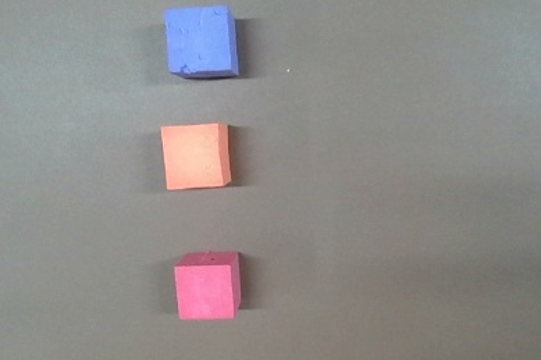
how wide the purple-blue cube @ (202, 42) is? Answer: roughly 6.8 cm
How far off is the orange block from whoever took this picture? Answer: roughly 53.8 cm
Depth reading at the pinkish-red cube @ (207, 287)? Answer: roughly 56.8 cm
